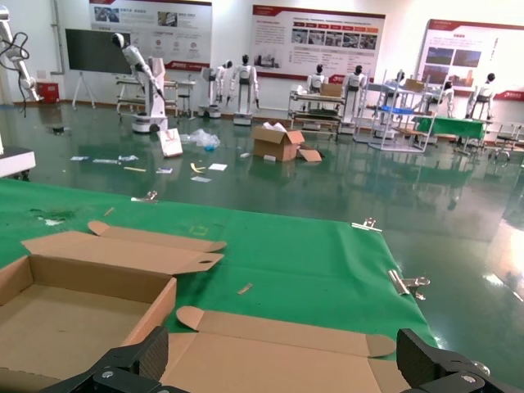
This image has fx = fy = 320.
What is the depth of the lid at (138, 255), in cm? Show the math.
True size ≈ 32.2 cm
Edge pixels: (31, 239), (212, 266)
Size in the image = √((212 - 31)² + (266 - 239)²) = 183 px
Distance from the camera = focal length × true size / size in the image = 320 × 32.2 / 183 = 56.3 cm
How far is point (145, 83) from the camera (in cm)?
522.8
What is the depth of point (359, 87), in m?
6.264
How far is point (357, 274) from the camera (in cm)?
61.8
